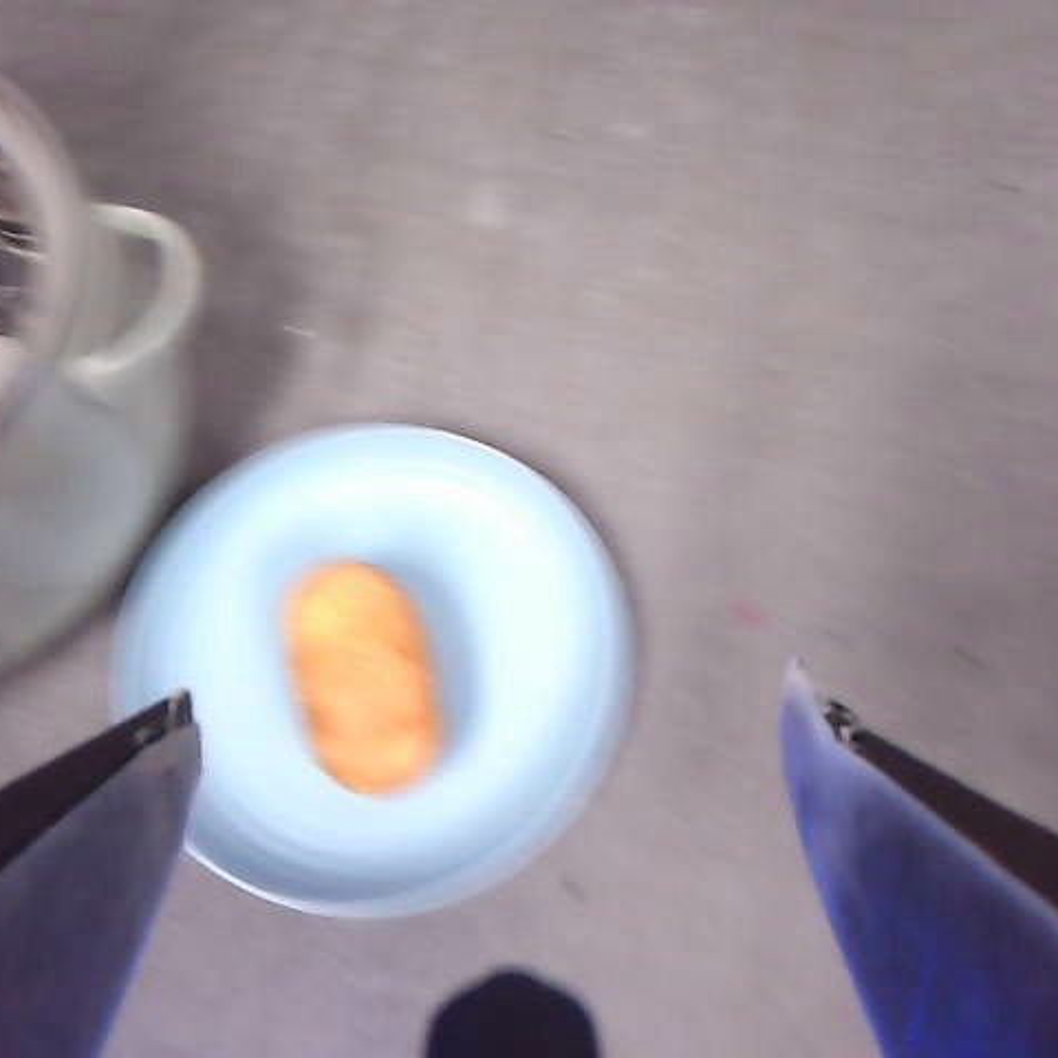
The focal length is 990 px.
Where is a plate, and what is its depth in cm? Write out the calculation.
Location: (501, 560)
Edges: (264, 453), (495, 881)
Span in pixels = √((495 − 264)² + (881 − 453)²) = 486 px
Actual span ≈ 20.1 cm
Distance = focal length × actual span / span in pixels = 990 × 20.1 / 486 = 40.9 cm
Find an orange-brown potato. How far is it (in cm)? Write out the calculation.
Location: (358, 651)
Edges: (335, 562), (392, 788)
Span in pixels = √((392 − 335)² + (788 − 562)²) = 233 px
Actual span ≈ 8.6 cm
Distance = focal length × actual span / span in pixels = 990 × 8.6 / 233 = 36.5 cm
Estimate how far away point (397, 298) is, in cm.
48.6
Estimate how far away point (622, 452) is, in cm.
45.0
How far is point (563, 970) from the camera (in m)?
0.373
